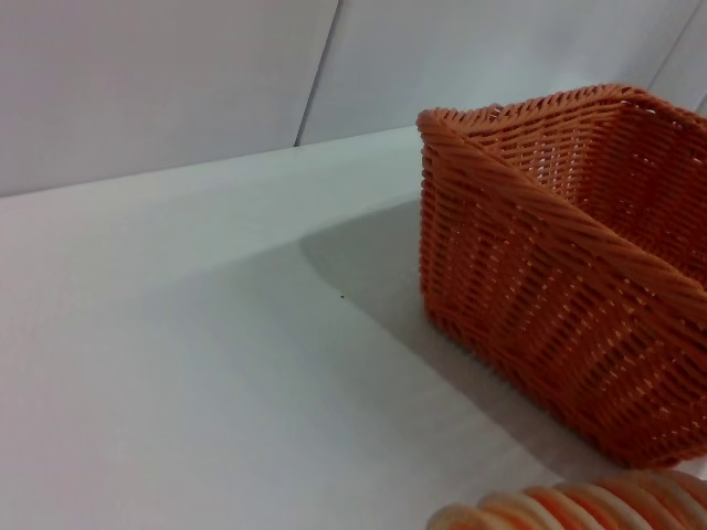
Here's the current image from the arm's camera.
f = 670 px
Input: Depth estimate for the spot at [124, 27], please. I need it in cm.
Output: about 30.6 cm
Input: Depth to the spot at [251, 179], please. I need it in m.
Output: about 0.409 m
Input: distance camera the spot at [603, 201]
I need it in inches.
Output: about 19.8 in
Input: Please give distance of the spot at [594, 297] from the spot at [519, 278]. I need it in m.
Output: about 0.034 m
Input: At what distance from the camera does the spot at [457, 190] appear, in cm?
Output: about 29.3 cm
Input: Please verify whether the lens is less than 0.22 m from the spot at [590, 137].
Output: no
